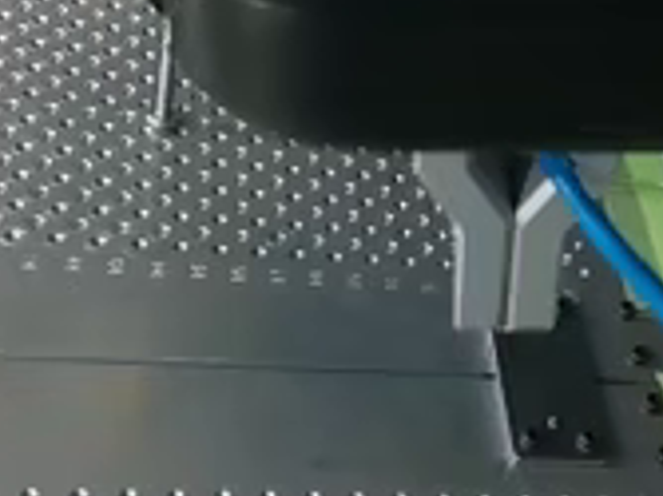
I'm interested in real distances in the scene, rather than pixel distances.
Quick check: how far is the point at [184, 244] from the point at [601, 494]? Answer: approximately 241 millimeters
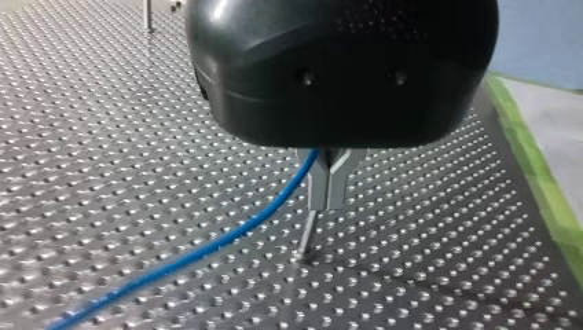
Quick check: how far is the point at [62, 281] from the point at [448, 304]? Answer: approximately 290 millimeters
